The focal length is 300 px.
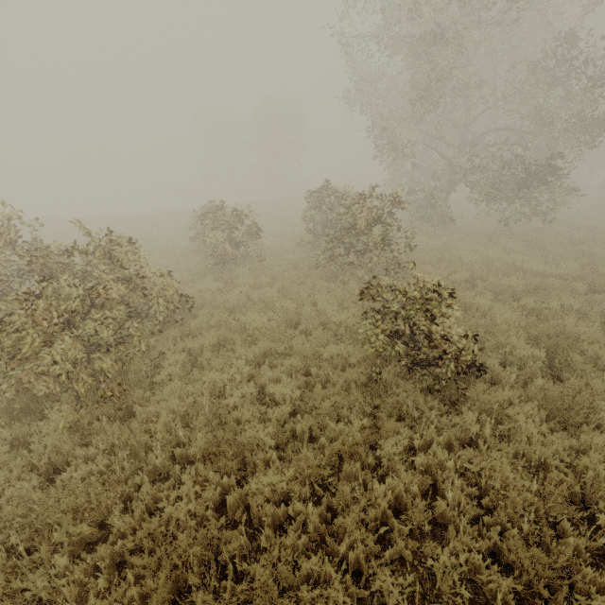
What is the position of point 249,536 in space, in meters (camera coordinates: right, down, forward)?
(-0.64, 2.79, 3.61)

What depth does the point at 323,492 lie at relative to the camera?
13.3 ft

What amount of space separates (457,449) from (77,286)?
635cm

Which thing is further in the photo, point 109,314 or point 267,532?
point 109,314

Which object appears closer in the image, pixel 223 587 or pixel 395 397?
pixel 223 587

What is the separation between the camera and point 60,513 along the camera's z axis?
366 centimetres

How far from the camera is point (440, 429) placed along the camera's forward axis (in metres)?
4.64

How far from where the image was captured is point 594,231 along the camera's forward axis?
14.7 m

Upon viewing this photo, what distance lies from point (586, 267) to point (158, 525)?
14.0m

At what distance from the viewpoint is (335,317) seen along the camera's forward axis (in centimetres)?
784

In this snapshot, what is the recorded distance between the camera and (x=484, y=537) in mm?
3414

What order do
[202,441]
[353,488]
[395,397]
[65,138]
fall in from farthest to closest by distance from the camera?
[65,138]
[395,397]
[202,441]
[353,488]

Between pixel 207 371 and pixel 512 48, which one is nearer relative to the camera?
pixel 207 371

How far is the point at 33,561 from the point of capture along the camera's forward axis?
334 cm

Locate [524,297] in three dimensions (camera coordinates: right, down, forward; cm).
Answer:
(611, -14, 834)

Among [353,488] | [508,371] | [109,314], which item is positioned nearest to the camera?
[353,488]

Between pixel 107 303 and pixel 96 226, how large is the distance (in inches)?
769

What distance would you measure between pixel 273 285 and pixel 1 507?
7.32m

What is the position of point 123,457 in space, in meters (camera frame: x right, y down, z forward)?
(-2.45, 2.12, 4.14)
